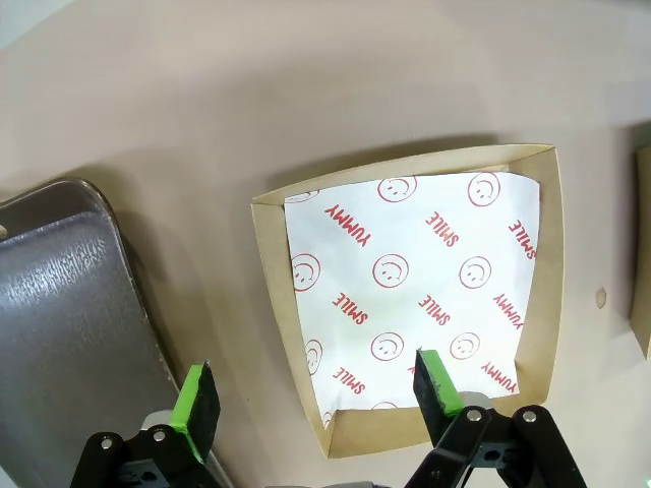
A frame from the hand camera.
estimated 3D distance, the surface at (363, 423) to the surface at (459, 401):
11 centimeters.
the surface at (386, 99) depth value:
16 centimeters.
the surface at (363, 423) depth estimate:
19 centimeters.
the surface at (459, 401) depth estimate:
10 centimeters.
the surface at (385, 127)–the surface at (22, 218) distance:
20 centimeters.
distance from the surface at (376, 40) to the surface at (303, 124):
5 centimeters.
